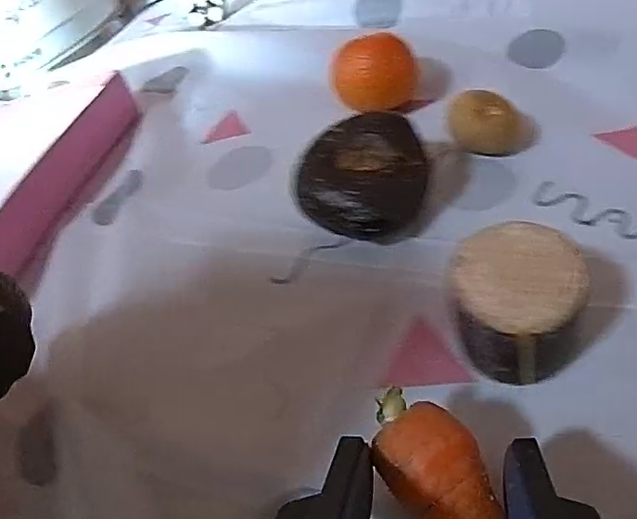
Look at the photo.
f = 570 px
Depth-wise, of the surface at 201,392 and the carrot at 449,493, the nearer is the carrot at 449,493.
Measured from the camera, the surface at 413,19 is 30.6 centimeters away.
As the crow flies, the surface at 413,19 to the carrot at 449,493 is 27.5 centimeters.
